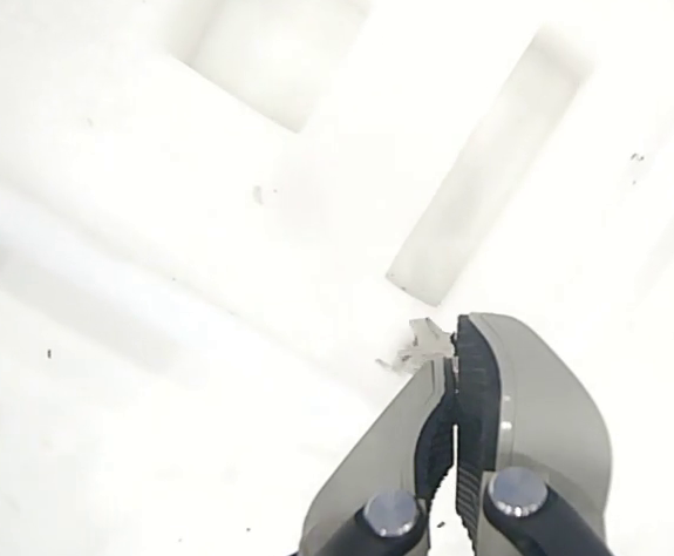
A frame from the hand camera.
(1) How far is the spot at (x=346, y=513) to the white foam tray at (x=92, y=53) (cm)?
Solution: approx. 17.2cm
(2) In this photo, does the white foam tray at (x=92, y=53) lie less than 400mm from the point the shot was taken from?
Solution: yes
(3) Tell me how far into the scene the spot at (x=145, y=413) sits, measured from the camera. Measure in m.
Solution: approx. 0.243m
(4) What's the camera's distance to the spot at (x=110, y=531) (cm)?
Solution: approx. 25.0cm
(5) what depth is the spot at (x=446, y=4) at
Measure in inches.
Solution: approx. 7.4in
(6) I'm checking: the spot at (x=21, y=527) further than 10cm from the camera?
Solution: yes
